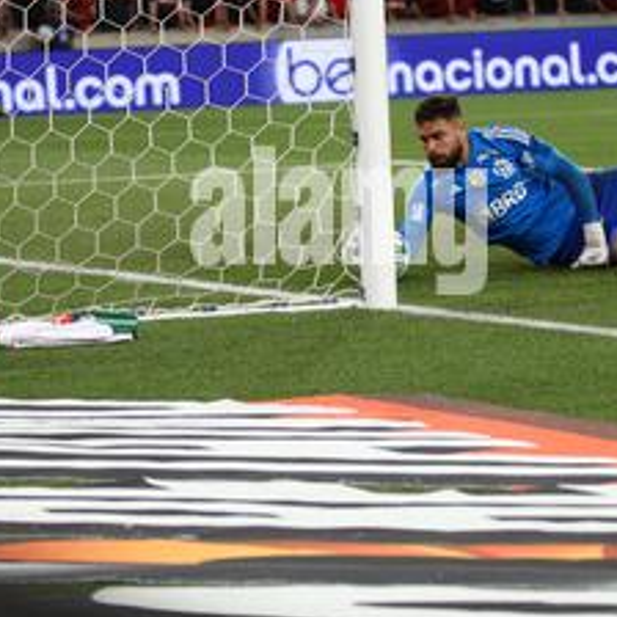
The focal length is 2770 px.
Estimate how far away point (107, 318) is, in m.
10.883
